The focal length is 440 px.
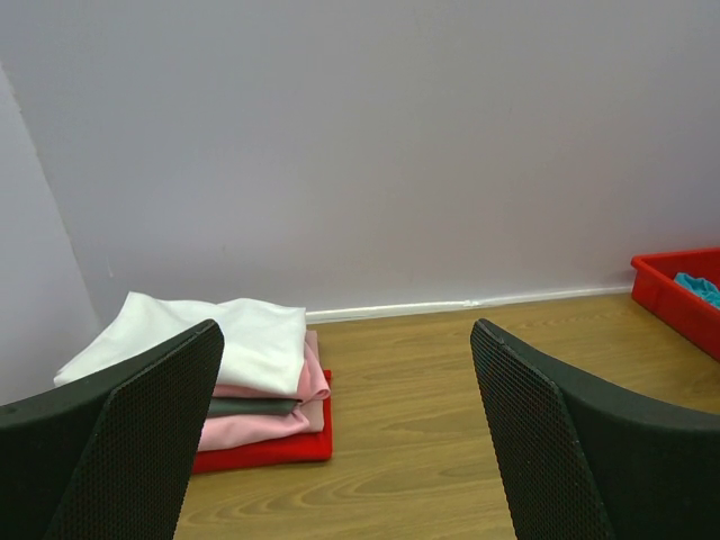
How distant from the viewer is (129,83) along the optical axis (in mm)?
555

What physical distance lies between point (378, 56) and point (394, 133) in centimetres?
10.4

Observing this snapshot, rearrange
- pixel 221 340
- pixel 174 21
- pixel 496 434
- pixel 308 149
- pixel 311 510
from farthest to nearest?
pixel 308 149
pixel 174 21
pixel 311 510
pixel 221 340
pixel 496 434

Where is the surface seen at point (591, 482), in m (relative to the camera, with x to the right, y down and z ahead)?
(0.038, 0.034, 0.072)

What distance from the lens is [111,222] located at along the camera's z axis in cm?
63.6

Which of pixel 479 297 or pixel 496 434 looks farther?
pixel 479 297

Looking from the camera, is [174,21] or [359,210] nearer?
[174,21]

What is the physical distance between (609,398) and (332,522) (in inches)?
16.82

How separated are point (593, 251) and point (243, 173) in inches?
24.41

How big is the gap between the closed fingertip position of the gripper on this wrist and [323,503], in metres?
0.376

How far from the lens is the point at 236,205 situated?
2.144 feet

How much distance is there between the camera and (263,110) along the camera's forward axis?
23.42 inches

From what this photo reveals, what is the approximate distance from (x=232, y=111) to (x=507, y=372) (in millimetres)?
576

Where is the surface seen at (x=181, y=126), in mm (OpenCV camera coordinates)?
(-244, -200, 589)

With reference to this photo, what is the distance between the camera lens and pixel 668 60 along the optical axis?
645mm

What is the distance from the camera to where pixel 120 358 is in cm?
47.2

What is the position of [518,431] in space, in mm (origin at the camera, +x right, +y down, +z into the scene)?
(38, 38, 107)

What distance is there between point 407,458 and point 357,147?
1.383 feet

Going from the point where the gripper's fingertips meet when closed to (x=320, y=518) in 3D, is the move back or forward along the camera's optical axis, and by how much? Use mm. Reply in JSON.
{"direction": "forward", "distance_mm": 292}

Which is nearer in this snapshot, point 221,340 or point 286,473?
point 221,340

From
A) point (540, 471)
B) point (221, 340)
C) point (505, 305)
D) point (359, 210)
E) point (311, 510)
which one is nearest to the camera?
point (540, 471)

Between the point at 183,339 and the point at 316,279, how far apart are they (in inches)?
24.07

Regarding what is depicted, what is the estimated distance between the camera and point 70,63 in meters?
0.535

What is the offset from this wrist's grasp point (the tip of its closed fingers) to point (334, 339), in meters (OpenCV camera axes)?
(-0.038, 0.081, 0.545)

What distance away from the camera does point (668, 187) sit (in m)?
0.752

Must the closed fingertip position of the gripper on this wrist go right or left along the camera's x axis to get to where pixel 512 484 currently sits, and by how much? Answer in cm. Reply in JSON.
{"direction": "right", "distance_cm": 4.4}

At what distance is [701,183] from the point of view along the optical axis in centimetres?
76.0
